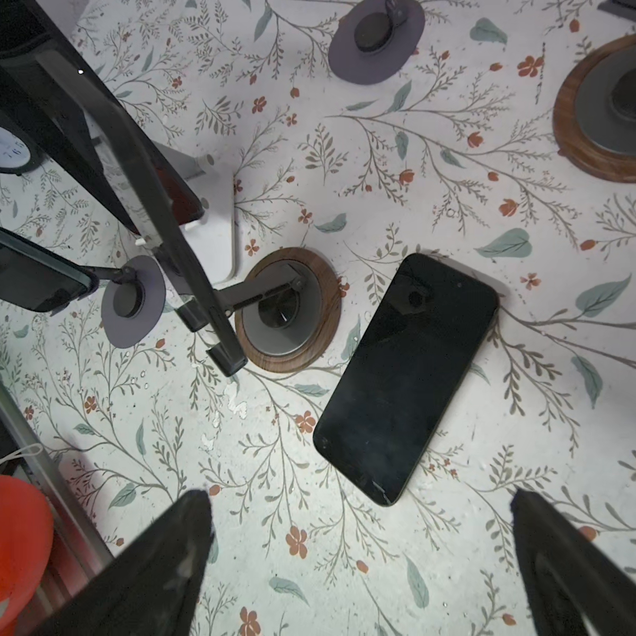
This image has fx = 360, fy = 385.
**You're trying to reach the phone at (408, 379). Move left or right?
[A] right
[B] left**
[A] right

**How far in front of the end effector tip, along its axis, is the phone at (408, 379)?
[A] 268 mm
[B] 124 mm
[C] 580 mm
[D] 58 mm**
[B] 124 mm

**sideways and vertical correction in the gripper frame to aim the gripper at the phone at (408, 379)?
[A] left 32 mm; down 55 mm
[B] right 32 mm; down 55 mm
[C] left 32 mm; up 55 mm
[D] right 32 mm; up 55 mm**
[B] right 32 mm; down 55 mm

